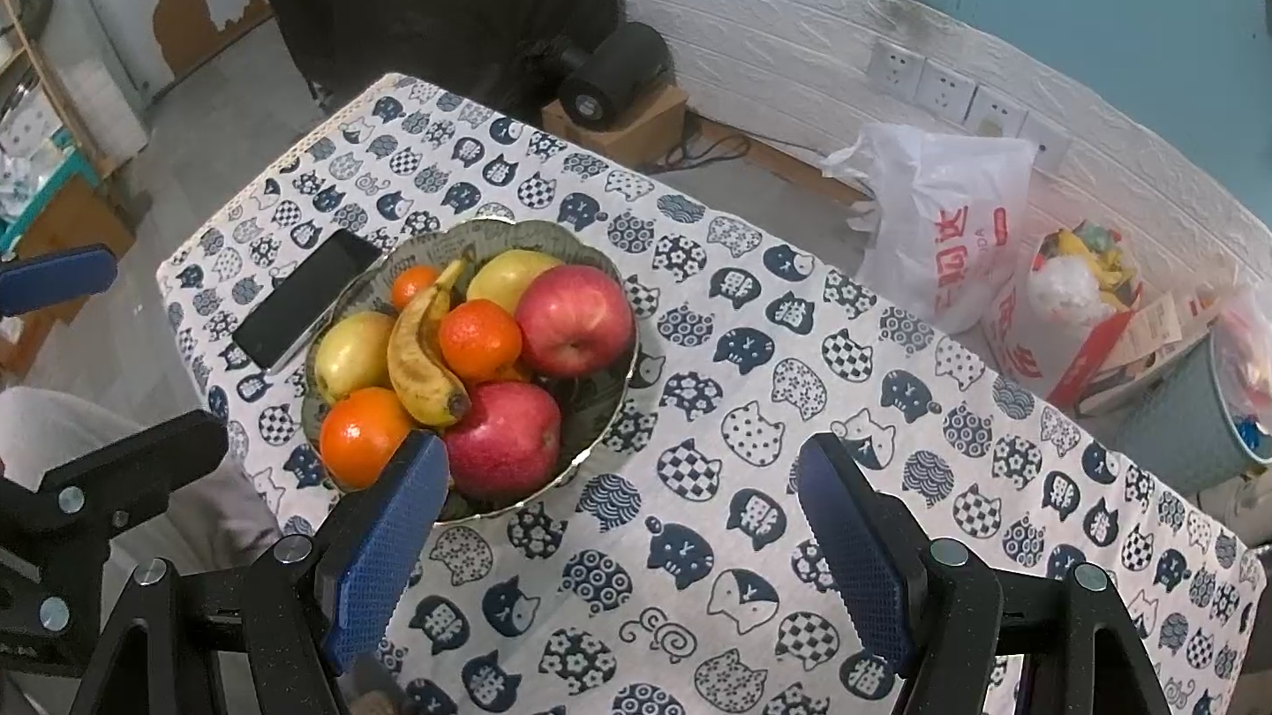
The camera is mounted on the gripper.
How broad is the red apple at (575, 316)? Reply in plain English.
The true width of the red apple at (575, 316) is 6.7 cm.
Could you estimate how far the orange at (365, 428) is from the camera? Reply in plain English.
The range from the camera to the orange at (365, 428) is 28.7 cm.
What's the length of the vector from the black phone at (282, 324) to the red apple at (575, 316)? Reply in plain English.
Between the black phone at (282, 324) and the red apple at (575, 316), the distance is 29.5 cm.
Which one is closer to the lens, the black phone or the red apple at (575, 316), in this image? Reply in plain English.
When the black phone and the red apple at (575, 316) are compared by distance to the camera, the closer is the red apple.
